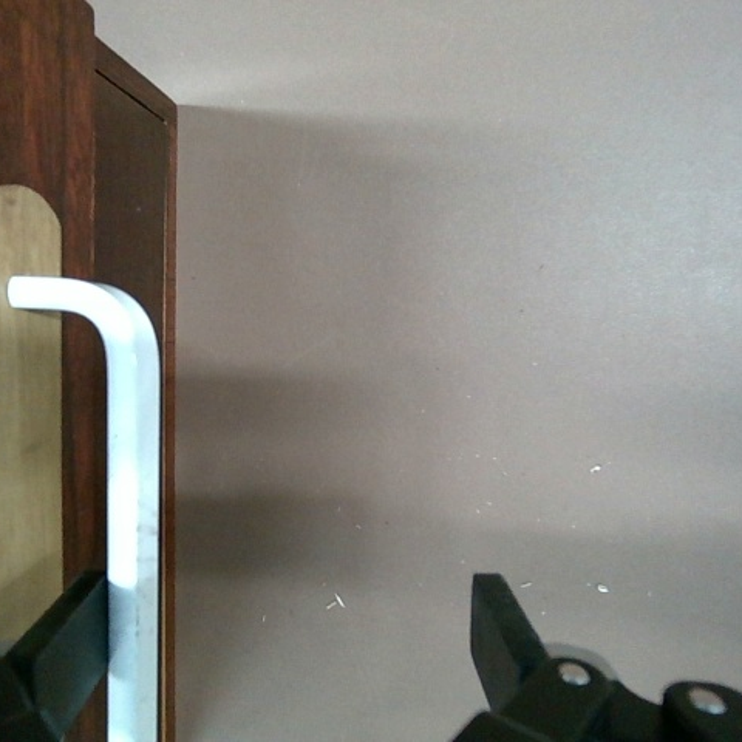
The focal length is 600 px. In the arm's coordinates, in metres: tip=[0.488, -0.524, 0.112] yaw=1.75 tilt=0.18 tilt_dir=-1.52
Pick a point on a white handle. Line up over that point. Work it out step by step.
White handle: pixel (122, 325)
Going straight down, the gripper lands at: (356, 491)
Gap right in the picture ≈ -0.031 m
Gap up in the picture ≈ 0.077 m
Picture right, in the arm's axes = (cos(yaw), sin(yaw)) = (cos(1.75), sin(1.75)) = (-0.178, 0.984)
Picture up, in the arm's axes = (-sin(yaw), cos(yaw)) = (-0.984, -0.178)
Move = gap right × picture right + gap up × picture up = -0.031 × (-0.178, 0.984) + 0.077 × (-0.984, -0.178) = (-0.070, -0.044) m
New position = tip + move = (0.488, -0.524) + (-0.070, -0.044) = (0.418, -0.568) m
Distance to move = √((-0.070)² + (-0.044)²) = 0.083 m
Lined up to begin with (within 0.02 m)? 0.083 ≥ 0.02, so no
